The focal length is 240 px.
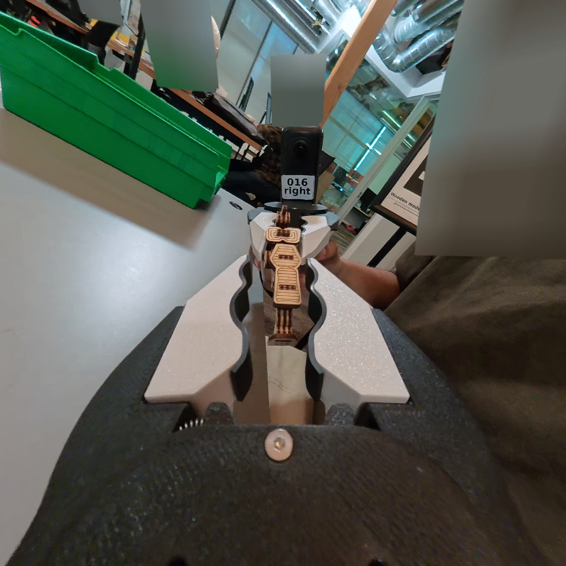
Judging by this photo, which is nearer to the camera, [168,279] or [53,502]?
[53,502]

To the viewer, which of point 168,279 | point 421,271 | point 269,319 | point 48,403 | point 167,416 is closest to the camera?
point 167,416

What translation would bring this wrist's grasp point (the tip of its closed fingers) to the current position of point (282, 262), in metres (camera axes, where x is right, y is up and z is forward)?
(0.000, -0.003, -0.015)

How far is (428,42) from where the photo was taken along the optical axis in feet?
8.594

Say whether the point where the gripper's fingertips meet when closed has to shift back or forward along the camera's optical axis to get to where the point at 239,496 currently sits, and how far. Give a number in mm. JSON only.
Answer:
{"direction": "back", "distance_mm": 110}

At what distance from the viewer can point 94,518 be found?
4.1 centimetres

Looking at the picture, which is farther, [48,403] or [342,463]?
[48,403]

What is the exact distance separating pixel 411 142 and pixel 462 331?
4.624 m

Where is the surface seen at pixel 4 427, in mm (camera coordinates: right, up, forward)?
(-129, -67, 110)

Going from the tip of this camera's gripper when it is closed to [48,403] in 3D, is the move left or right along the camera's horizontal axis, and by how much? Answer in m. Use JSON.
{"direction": "left", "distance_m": 0.123}

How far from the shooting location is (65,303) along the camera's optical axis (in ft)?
0.554

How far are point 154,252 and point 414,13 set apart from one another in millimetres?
3498

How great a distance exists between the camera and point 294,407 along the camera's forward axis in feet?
0.849

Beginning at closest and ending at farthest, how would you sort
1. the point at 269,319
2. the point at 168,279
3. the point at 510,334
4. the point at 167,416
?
the point at 167,416 < the point at 510,334 < the point at 168,279 < the point at 269,319

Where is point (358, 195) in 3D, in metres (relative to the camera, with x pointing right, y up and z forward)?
(1.242, 1.431, 3.901)

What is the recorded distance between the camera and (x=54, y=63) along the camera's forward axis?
0.291m

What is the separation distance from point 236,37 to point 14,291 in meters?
6.653

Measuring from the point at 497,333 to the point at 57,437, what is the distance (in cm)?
29.6

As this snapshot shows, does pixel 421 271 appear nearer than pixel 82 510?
No

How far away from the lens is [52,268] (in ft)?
0.602

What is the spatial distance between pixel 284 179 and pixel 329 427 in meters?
0.275

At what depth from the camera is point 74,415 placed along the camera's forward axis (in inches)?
4.98

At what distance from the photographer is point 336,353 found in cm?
7.5

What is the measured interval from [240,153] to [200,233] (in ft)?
9.455

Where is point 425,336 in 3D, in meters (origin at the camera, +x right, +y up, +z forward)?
(0.149, -0.056, 0.248)

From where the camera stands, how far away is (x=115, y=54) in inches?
115.24

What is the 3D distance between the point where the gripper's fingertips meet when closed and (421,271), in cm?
26.4
